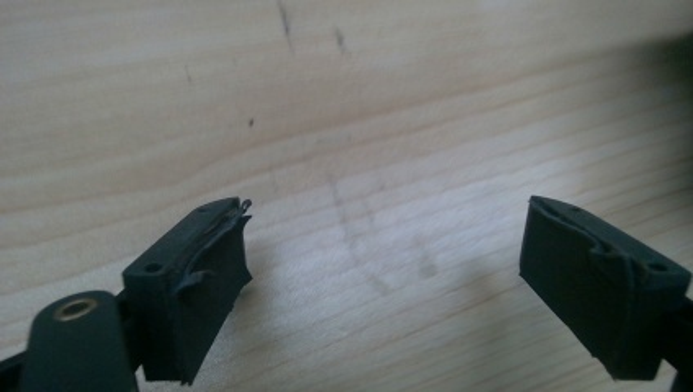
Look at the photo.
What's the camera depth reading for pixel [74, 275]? about 106 mm
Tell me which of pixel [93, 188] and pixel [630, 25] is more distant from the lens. pixel [630, 25]
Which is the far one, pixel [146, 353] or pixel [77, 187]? pixel [77, 187]
